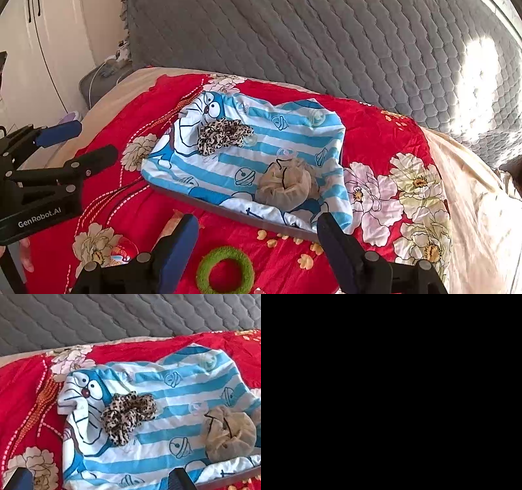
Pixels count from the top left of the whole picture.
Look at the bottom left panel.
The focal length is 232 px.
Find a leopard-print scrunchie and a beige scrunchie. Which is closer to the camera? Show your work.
Leopard-print scrunchie: at (127, 415), depth ≈ 34.6 cm
Beige scrunchie: at (230, 432), depth ≈ 29.3 cm
Compare the depths: 29.3 < 34.6
Closer: beige scrunchie
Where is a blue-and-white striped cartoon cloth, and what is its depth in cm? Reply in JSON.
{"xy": [181, 392], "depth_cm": 41.1}
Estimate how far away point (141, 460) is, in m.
0.329
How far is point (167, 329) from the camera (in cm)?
61.2
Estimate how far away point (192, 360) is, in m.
0.403
